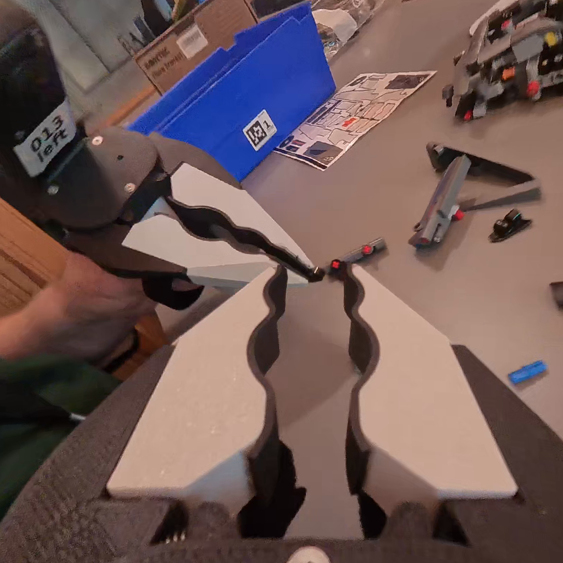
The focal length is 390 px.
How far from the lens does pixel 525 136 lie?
0.873 feet

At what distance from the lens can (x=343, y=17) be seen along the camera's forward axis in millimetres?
617

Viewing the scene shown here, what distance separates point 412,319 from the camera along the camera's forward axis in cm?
10.0

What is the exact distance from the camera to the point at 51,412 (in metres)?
0.227

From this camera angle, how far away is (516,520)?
5.4cm

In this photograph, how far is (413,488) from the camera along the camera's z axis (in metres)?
0.061

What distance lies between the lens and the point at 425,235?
22.9 centimetres

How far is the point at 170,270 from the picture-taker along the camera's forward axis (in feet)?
0.697

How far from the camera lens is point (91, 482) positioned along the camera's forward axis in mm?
64

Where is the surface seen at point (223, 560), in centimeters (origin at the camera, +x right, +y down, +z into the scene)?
(-0.7, 3.6, 4.9)
